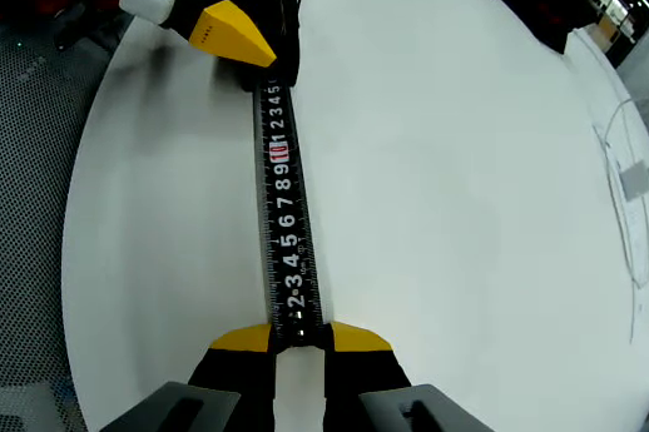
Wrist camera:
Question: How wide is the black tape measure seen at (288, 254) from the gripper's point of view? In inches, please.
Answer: 0.9 in or so.

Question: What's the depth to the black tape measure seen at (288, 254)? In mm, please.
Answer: It's roughly 116 mm from the lens.

